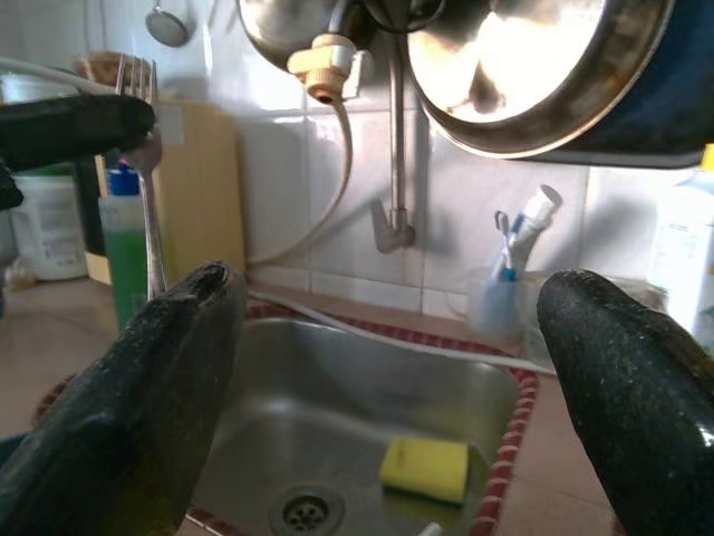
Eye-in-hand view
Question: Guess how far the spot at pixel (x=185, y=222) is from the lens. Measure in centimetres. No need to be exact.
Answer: Around 62cm

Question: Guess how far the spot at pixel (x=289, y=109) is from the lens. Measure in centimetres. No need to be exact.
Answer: Around 67cm

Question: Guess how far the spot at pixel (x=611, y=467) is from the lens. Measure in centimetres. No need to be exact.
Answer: Around 7cm

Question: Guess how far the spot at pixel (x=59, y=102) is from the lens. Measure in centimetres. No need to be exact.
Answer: Around 21cm

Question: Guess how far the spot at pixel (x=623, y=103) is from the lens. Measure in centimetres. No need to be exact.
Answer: Around 41cm

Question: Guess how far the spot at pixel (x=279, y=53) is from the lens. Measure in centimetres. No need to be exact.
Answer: Around 53cm

